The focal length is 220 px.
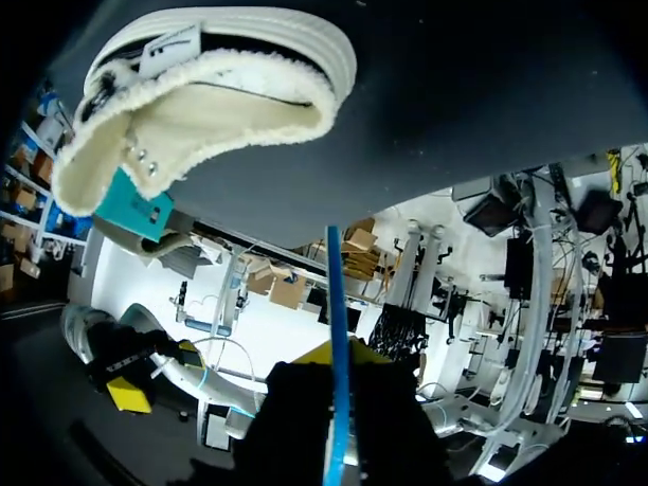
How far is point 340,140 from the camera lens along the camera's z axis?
0.582 feet

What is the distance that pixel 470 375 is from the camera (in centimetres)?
312.1

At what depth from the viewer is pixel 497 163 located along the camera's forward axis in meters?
0.125

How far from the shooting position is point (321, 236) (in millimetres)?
485

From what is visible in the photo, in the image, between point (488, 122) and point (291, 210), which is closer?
point (488, 122)

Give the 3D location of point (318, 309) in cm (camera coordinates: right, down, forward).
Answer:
(-9.6, 102.9, 333.4)

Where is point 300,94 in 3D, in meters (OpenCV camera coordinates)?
(-0.018, -0.103, 0.129)

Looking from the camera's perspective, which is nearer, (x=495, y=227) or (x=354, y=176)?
(x=354, y=176)

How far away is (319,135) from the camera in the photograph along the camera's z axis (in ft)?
0.372

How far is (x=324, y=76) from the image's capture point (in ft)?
0.266

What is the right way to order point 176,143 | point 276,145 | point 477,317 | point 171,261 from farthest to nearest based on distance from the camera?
point 477,317
point 171,261
point 276,145
point 176,143

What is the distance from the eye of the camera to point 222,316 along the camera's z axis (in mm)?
1658

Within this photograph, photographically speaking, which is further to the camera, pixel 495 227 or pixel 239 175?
pixel 495 227

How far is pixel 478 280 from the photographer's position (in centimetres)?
261.2

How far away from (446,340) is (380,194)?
4075 mm

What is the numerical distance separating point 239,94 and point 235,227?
63.3cm

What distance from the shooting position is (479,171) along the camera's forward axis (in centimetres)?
14.3

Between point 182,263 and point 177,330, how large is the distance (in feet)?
3.696

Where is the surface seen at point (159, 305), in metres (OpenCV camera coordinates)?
(-2.644, 0.934, 2.719)

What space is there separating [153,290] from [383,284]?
12.337ft

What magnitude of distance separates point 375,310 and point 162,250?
3.174 meters

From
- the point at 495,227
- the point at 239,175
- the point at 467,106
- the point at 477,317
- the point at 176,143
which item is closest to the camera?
the point at 467,106

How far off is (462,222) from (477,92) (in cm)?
186.5
